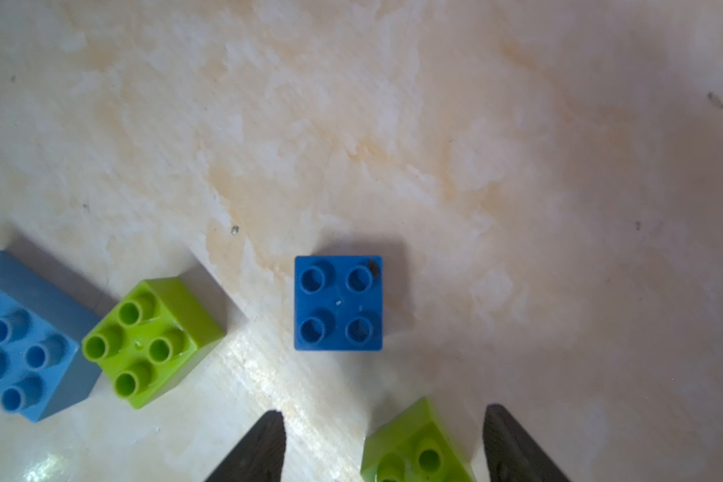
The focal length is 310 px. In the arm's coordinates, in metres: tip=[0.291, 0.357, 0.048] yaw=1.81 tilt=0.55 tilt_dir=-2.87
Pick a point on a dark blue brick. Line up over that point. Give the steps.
Dark blue brick: pixel (337, 302)
Where the gripper would land: (387, 388)
Gap right in the image: about -0.017 m
Gap up in the image: about 0.034 m
Image right, in the arm's axes = (cos(yaw), sin(yaw)) = (cos(1.81), sin(1.81)) = (-0.237, 0.972)
Image up, in the arm's axes = (-sin(yaw), cos(yaw)) = (-0.972, -0.237)
Move = gap right * image right + gap up * image up = -0.017 * (-0.237, 0.972) + 0.034 * (-0.972, -0.237) = (-0.029, -0.025) m
Goal = tip + move = (0.291, 0.357) + (-0.029, -0.025) = (0.262, 0.332) m
Length of the move = sqrt((-0.029)^2 + (-0.025)^2) = 0.038 m
Lined up to begin with (within 0.02 m)? 0.038 >= 0.02, so no
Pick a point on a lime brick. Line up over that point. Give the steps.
Lime brick: pixel (420, 468)
Where the gripper would land: (387, 388)
Gap right in the image: about 0.011 m
Gap up in the image: about -0.015 m
Image right, in the arm's axes = (cos(yaw), sin(yaw)) = (cos(1.81), sin(1.81)) = (-0.237, 0.972)
Image up, in the arm's axes = (-sin(yaw), cos(yaw)) = (-0.972, -0.237)
Move = gap right * image right + gap up * image up = 0.011 * (-0.237, 0.972) + (-0.015) * (-0.972, -0.237) = (0.012, 0.014) m
Goal = tip + move = (0.291, 0.357) + (0.012, 0.014) = (0.303, 0.371) m
Length of the move = sqrt(0.012^2 + 0.014^2) = 0.018 m
Lined up to begin with (within 0.02 m)? 0.018 < 0.02, so yes
